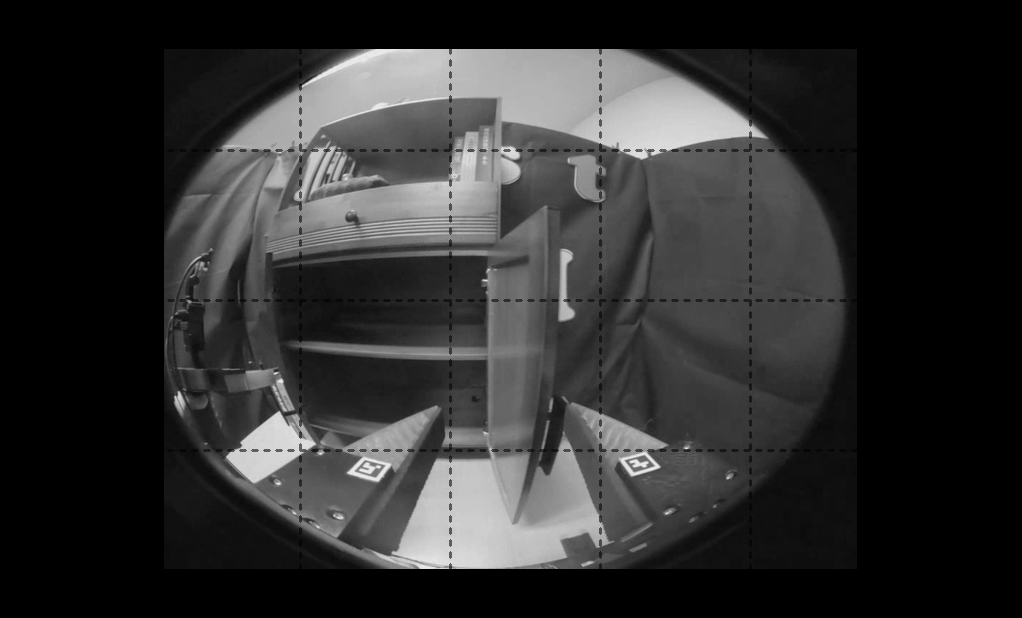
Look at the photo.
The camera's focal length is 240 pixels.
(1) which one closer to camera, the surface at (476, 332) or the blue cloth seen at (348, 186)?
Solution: the blue cloth seen at (348, 186)
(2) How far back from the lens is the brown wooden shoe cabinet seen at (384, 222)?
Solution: ~36.2cm
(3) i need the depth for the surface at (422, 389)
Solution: ~74.2cm
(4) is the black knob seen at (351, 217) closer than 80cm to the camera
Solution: yes
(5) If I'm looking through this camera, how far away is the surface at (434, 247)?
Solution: ~38.7cm
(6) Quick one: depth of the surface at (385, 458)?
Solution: ~7.4cm
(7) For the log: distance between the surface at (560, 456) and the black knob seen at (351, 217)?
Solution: ~86.6cm
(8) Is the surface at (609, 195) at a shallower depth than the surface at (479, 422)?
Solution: no
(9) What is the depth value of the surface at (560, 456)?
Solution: ~55.6cm
